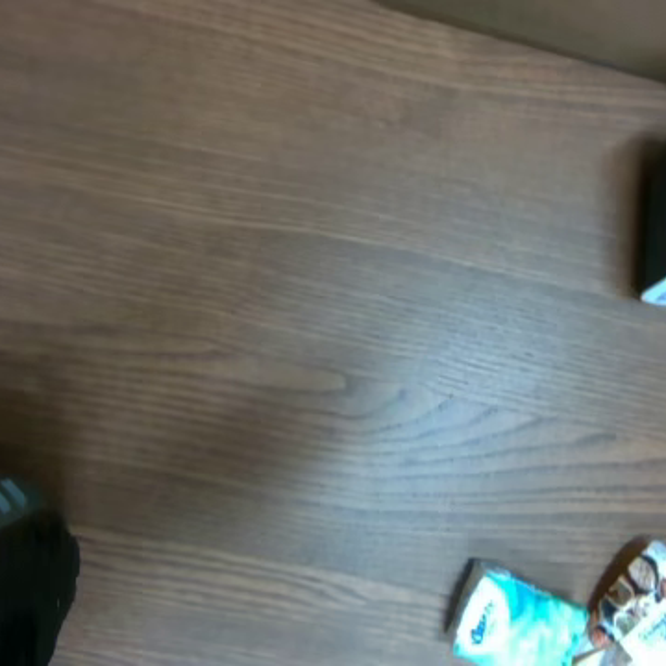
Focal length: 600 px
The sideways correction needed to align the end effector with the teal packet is eight centimetres right.
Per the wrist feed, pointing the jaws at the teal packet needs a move down.
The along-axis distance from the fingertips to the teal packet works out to eighteen centimetres.
